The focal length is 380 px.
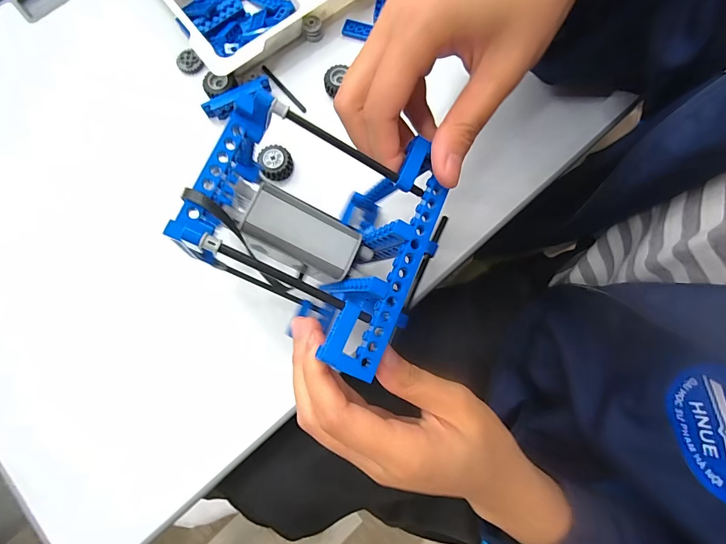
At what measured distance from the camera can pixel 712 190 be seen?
22.0cm

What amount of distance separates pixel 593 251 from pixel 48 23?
55.6 centimetres

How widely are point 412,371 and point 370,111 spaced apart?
0.441ft

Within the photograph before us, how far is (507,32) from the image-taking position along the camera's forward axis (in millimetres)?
166

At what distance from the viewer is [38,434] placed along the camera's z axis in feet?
0.970

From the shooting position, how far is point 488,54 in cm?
17.1

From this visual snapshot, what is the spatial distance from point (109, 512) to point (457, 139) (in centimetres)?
34.7

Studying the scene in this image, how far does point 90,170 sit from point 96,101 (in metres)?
0.068

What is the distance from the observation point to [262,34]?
32.2cm

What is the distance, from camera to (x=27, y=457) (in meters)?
0.287

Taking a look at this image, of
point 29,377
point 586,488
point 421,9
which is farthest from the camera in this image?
point 29,377

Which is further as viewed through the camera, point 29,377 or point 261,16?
point 261,16

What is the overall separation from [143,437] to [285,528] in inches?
5.75

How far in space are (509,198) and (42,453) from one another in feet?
1.394

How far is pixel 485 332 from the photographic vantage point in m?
0.367

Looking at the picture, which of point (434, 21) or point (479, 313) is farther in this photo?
point (479, 313)

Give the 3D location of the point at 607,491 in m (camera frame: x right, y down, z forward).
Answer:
(0.161, 0.145, 0.246)

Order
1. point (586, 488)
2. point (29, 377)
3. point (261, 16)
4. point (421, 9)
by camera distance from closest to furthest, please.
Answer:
point (421, 9)
point (586, 488)
point (29, 377)
point (261, 16)

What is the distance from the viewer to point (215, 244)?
16.2 cm

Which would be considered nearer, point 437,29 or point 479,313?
point 437,29

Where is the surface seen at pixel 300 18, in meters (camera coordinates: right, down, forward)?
(-0.055, -0.224, 0.331)

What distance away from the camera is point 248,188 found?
0.199 meters

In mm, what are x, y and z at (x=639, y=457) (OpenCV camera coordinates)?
(178, 120, 242)
